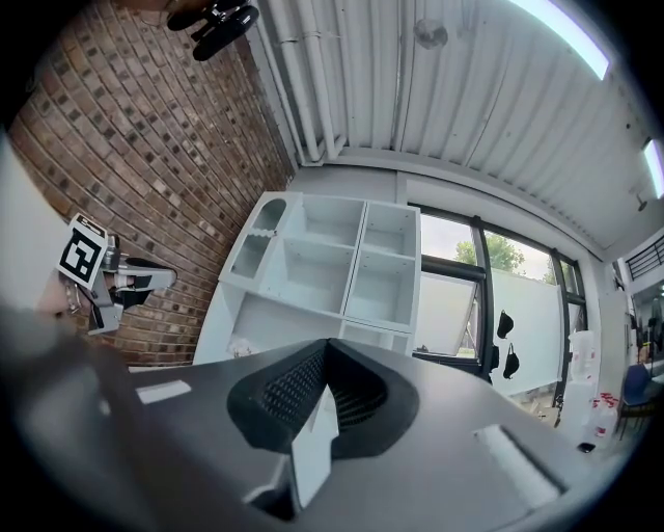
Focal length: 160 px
* **camera-to-pixel (457, 201) distance:** 129.2cm
* **estimated depth of pixel (378, 124):** 114.0cm
* **depth at pixel (396, 321):** 75.3cm
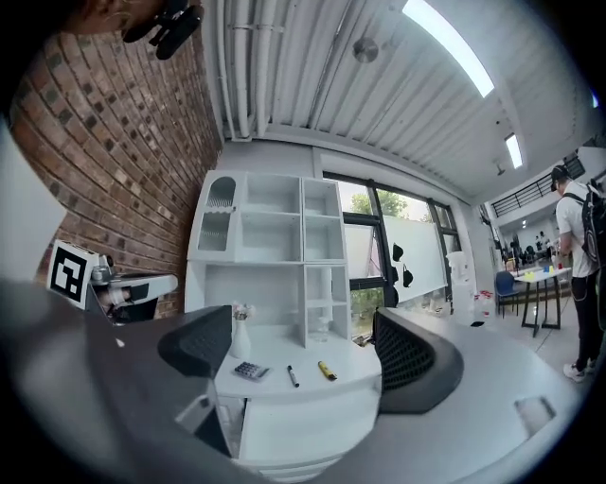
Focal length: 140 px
* **camera-to-pixel (263, 188) distance:** 110.6cm
* **estimated depth of pixel (416, 147):** 158.3cm
* **depth at pixel (404, 226):** 200.8cm
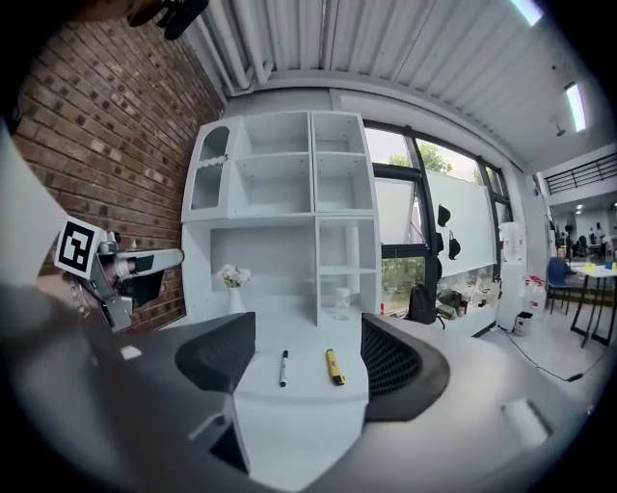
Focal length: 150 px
* **camera-to-pixel (385, 217) distance:** 136.0cm
* **estimated depth of pixel (203, 246):** 79.8cm
* **depth at pixel (442, 230):** 128.2cm
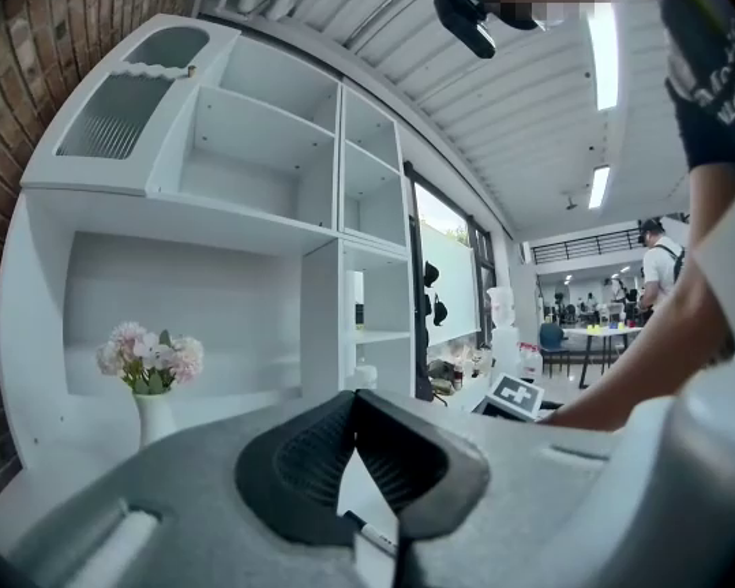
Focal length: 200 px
* **camera-to-pixel (517, 315) distance:** 319.9cm
* **estimated depth of pixel (306, 107):** 62.0cm
* **depth at pixel (303, 164):** 60.3cm
